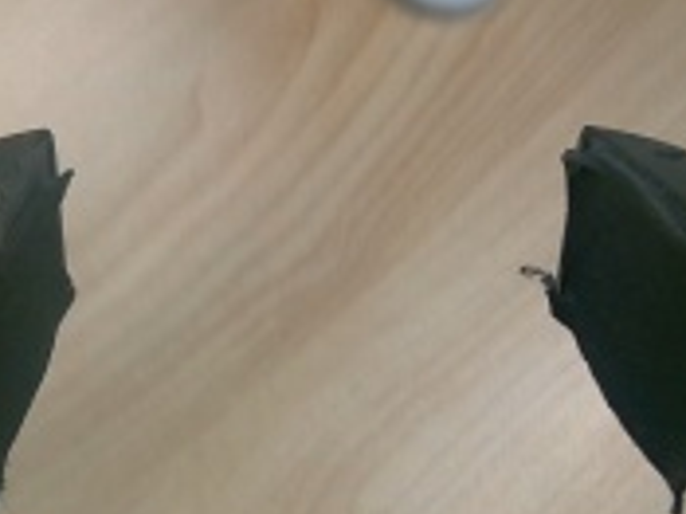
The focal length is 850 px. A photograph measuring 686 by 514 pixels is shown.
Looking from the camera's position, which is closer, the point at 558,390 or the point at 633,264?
the point at 633,264

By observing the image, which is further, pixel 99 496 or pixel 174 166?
pixel 174 166

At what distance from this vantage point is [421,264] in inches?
10.46

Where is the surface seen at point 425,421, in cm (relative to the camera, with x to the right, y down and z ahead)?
(2.3, 4.8, 25.7)

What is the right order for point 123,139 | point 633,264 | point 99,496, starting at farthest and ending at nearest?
point 123,139
point 99,496
point 633,264

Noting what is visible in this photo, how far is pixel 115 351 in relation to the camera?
0.815 feet

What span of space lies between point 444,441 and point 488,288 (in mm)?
48

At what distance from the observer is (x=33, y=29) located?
264 millimetres

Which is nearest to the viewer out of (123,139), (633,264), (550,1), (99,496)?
(633,264)

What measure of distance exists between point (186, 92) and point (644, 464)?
0.587 ft

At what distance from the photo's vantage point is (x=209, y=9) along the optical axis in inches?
10.78

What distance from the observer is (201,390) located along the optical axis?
0.818ft

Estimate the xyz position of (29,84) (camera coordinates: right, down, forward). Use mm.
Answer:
(-100, -55, 261)

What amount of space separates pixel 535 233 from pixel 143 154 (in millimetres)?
125

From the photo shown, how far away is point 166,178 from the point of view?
261mm

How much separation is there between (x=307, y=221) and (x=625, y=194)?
6.82 inches

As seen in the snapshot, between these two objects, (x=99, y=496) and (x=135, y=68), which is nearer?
(x=99, y=496)

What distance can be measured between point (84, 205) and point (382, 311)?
97 mm

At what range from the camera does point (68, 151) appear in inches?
10.15

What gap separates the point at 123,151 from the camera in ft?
0.854

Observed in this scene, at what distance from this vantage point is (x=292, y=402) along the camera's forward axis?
9.93 inches

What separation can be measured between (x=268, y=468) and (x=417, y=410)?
0.047 m

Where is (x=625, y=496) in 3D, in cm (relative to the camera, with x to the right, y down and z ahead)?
(8.1, 6.9, 26.0)
